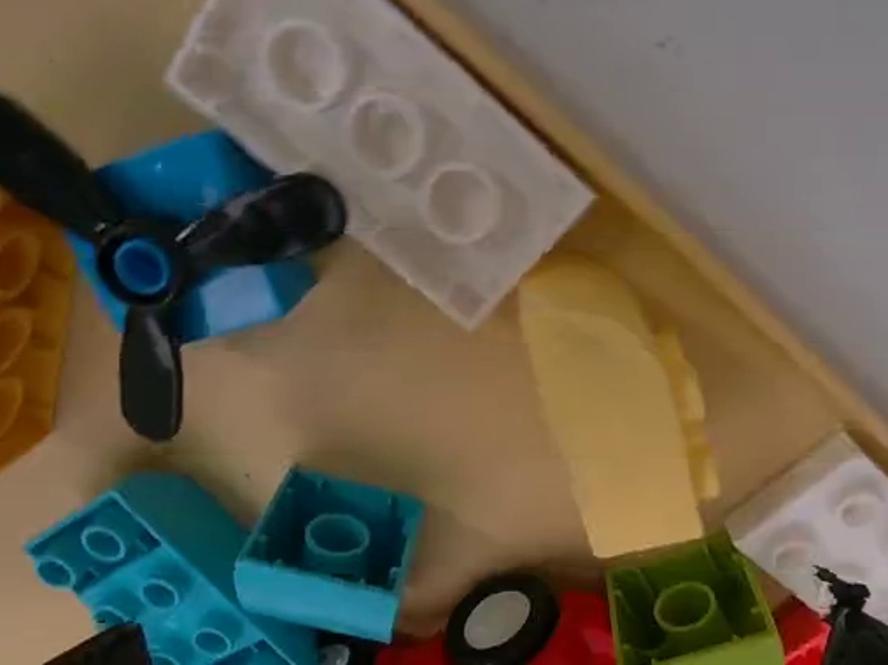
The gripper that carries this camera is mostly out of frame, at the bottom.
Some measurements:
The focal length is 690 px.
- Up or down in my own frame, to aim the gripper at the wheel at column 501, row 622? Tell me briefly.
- Move the gripper down.
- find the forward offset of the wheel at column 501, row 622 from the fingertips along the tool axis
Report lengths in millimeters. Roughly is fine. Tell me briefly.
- Something like 46 mm.
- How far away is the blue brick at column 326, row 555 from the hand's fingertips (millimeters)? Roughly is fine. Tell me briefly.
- Something like 55 mm.
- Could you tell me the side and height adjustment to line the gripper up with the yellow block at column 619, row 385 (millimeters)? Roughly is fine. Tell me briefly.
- The move is 21 mm right and 28 mm up.
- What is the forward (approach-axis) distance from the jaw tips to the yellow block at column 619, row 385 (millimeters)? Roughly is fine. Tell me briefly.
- Roughly 29 mm.
